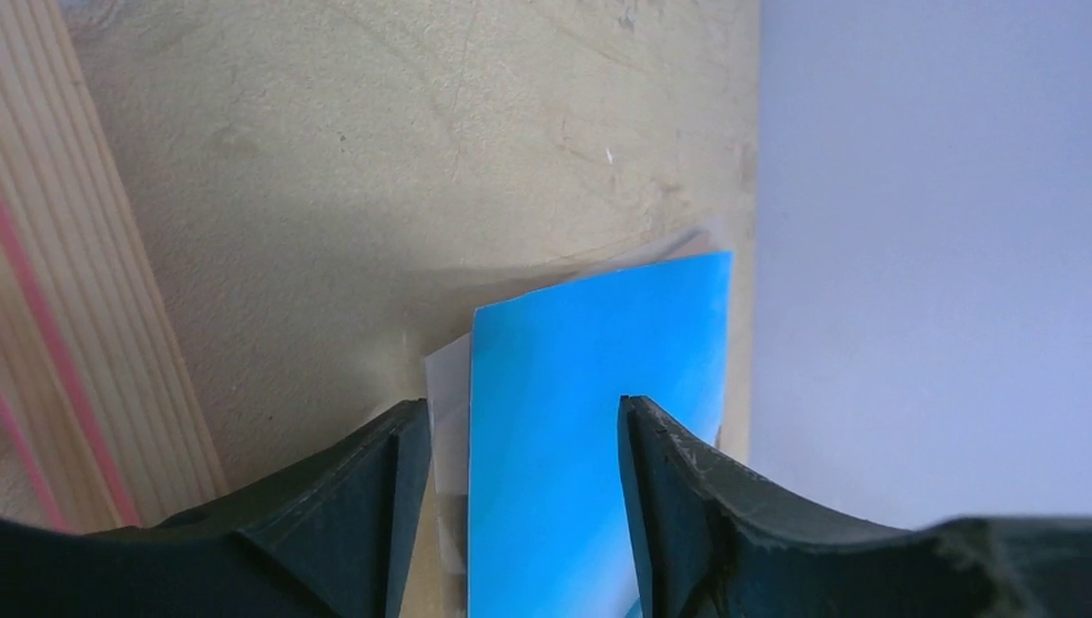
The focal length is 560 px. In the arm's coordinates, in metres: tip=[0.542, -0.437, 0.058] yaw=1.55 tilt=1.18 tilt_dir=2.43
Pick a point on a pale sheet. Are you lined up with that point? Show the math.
Pale sheet: pixel (443, 388)
Where the gripper would land if lowered vertically: (429, 393)
Offset right in the picture ≈ 0.006 m
Offset up in the picture ≈ 0.001 m
Picture right, in the arm's axes = (cos(yaw), sin(yaw)) = (cos(1.55), sin(1.55)) = (0.021, 1.000)
Picture up, in the arm's axes = (-sin(yaw), cos(yaw)) = (-1.000, 0.021)
Move = offset right × picture right + offset up × picture up = 0.006 × (0.021, 1.000) + 0.001 × (-1.000, 0.021) = (-0.001, 0.006) m
Goal = tip + move = (0.542, -0.437) + (-0.001, 0.006) = (0.541, -0.431) m
Length of the move = √((-0.001)² + 0.006²) = 0.006 m
Lined up (within 0.02 m)? 0.006 < 0.02, so yes
